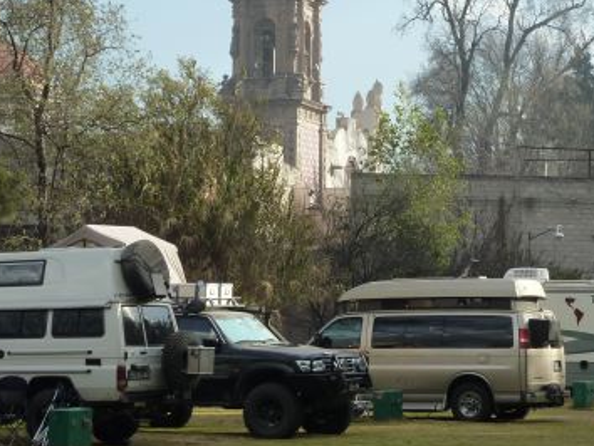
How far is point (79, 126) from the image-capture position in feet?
127

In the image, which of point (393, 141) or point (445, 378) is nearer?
point (445, 378)

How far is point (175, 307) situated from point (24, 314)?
2418 mm

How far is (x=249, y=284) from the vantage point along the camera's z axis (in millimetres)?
42491

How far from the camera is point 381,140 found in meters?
61.4

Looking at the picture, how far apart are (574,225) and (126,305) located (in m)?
44.6

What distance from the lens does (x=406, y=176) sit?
59414mm

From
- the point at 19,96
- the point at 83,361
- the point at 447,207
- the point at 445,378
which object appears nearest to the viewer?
the point at 83,361

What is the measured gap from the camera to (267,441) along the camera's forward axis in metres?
23.9

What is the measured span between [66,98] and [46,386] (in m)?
16.0

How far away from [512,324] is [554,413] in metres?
3.64

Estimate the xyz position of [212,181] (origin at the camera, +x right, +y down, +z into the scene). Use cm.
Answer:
(-203, -99, 4257)

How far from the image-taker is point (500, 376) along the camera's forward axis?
29088 millimetres

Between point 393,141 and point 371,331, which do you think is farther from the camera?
point 393,141

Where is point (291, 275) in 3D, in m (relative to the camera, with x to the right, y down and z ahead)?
(-0.15, 1.32, 44.38)

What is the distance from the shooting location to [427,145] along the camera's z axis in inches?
2390

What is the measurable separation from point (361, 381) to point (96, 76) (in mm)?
15808

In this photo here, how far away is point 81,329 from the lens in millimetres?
23236

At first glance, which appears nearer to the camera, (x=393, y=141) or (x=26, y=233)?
(x=26, y=233)

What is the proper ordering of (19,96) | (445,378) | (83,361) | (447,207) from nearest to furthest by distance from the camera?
(83,361), (445,378), (19,96), (447,207)

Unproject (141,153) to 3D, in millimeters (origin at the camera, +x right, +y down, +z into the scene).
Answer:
(-3457, -1551, 39577)

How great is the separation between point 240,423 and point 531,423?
15.6ft

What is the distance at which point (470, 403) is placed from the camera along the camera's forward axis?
29.4 m
